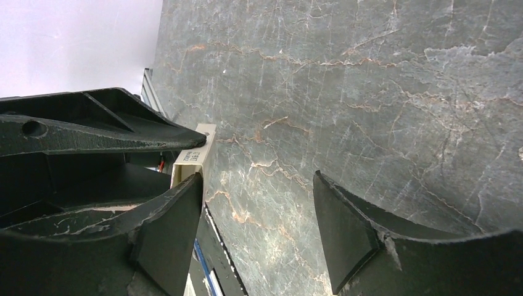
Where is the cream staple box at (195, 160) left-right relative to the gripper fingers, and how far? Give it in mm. I'd say 32 millimetres left.
